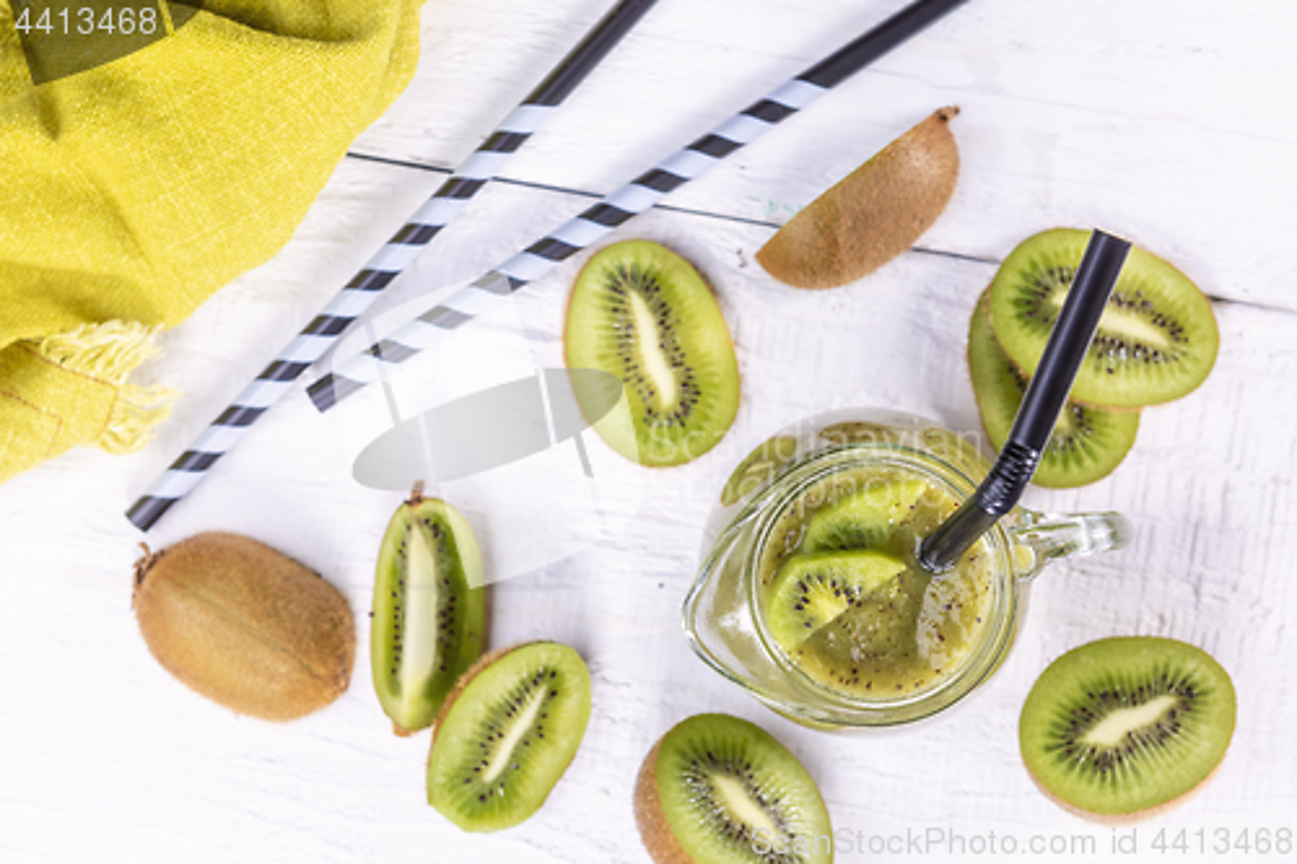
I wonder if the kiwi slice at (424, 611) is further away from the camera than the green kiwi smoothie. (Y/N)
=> Y
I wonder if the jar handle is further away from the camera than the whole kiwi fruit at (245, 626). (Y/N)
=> N
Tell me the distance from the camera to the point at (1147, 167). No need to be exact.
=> 39 centimetres
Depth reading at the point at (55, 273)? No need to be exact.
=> 36 centimetres
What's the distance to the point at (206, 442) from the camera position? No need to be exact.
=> 40 centimetres
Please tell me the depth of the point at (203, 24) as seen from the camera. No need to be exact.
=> 35 centimetres
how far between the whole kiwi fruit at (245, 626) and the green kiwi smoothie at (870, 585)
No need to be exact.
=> 19 centimetres
